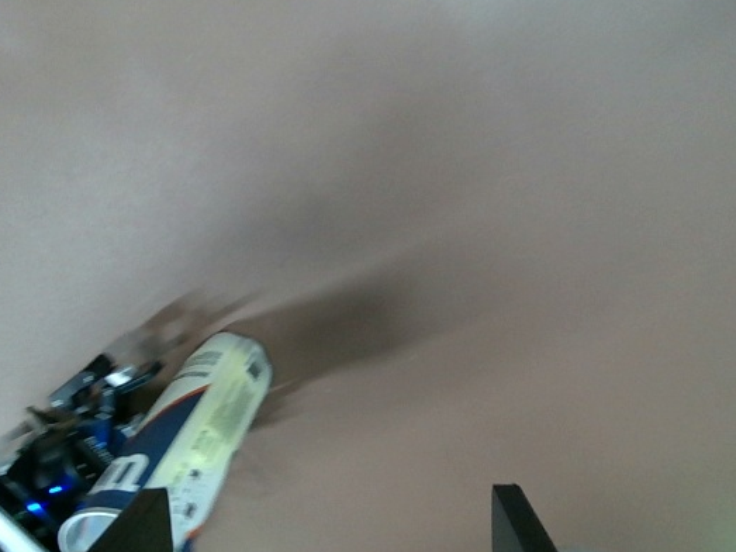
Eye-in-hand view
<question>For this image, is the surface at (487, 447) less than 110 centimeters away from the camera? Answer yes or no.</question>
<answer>Yes</answer>
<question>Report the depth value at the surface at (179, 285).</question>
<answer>47.7 centimeters</answer>
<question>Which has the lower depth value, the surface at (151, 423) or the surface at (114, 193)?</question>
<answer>The surface at (151, 423)</answer>
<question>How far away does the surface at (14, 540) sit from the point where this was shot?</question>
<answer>38.0 centimeters</answer>
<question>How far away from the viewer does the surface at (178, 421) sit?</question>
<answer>38.0 centimeters</answer>
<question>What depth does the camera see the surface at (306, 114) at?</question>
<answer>39.6 centimeters</answer>
